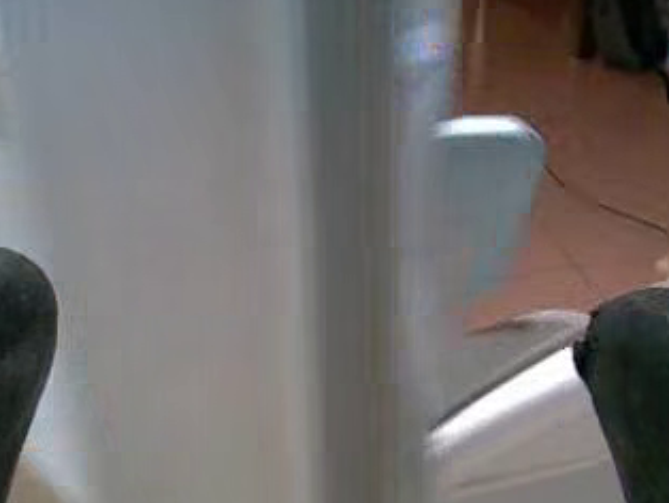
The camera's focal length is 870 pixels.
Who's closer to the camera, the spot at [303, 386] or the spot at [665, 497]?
spot at [665, 497]
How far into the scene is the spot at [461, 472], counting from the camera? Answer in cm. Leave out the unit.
23.4
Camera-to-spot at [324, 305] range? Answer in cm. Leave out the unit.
20.8
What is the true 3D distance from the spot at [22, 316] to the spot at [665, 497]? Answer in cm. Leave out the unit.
7.0
